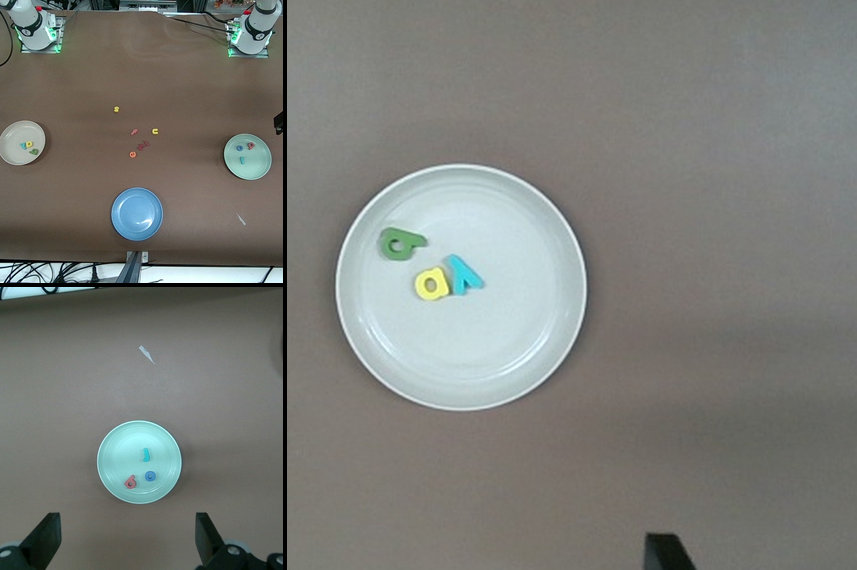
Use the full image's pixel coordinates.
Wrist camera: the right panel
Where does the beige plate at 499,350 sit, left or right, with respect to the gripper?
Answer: Right
